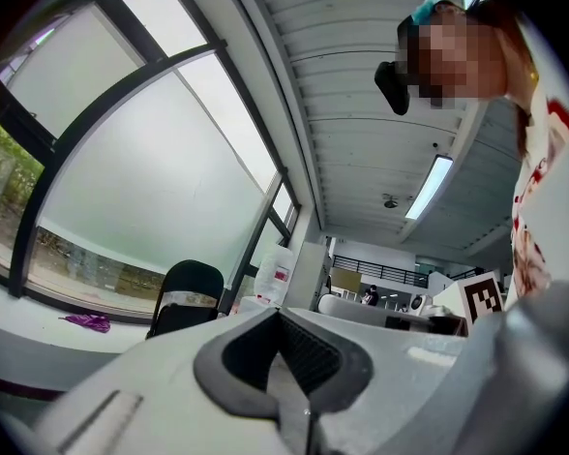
From the surface at 204,160 to the surface at 372,174 it is 2.14 m.
Relative to the camera, the surface at 372,174 sits at a depth of 1.94 m.
Of the surface at 183,267 and the surface at 204,160, the lower depth value goes to the surface at 183,267.
The distance between the camera and the surface at 413,225 comes out to 2.23 m.
The surface at 386,203 sits 1.81 m from the camera.
